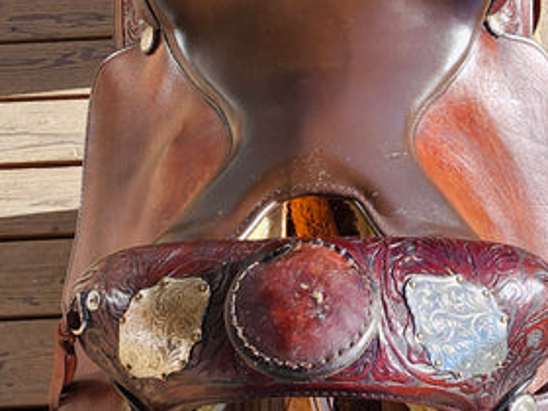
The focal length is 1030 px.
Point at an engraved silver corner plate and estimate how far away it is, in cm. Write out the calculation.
Pixel: (456, 323)
Endpoints: (415, 276), (496, 368)
Size in pixels = sqrt((496 - 415)^2 + (368 - 276)^2) = 123 px
True size ≈ 8.4 cm
Depth = focal length * true size / size in pixels = 1030 * 8.4 / 123 = 70.3 cm
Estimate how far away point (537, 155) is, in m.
1.00
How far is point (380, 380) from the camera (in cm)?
68.1
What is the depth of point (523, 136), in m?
1.01
